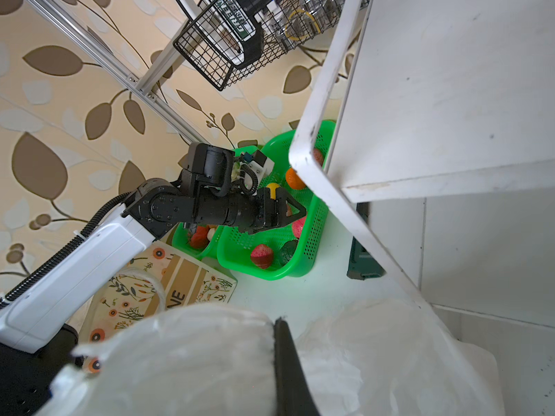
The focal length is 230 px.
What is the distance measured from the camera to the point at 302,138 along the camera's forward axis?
92 millimetres

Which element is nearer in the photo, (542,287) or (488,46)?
(488,46)

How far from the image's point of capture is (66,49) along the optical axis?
0.606 metres

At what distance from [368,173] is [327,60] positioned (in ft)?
0.204

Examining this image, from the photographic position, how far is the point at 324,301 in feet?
1.460

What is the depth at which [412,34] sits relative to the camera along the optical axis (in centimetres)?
12.0

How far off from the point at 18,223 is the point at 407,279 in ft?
2.614

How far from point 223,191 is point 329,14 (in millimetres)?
254

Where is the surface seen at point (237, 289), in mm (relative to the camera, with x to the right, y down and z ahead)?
(-104, 198, 609)

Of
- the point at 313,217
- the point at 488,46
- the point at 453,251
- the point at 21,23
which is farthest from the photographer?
the point at 21,23

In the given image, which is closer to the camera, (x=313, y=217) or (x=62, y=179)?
(x=313, y=217)

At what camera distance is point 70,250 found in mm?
293

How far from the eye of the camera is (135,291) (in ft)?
1.618

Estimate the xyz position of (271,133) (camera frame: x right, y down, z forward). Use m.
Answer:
(-0.019, -0.207, 0.685)

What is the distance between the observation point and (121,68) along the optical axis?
669mm

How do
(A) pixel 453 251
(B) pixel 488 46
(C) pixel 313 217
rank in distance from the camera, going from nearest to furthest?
1. (B) pixel 488 46
2. (A) pixel 453 251
3. (C) pixel 313 217

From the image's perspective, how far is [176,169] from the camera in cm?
80.9

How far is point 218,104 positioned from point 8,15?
506mm

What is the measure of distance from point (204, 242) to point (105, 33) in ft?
1.964

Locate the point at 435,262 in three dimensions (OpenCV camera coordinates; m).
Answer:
(0.145, 0.047, 0.218)

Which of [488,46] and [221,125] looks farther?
[221,125]

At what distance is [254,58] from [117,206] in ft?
0.908

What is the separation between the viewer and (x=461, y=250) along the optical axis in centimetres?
21.0
